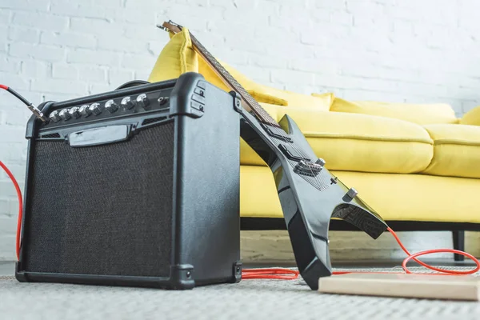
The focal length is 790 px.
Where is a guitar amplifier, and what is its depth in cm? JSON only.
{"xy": [135, 188], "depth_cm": 169.3}
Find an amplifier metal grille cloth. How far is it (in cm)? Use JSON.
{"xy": [102, 206], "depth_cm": 173.5}
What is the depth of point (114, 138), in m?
1.737
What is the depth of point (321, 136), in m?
2.385
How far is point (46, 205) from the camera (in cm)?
184.1
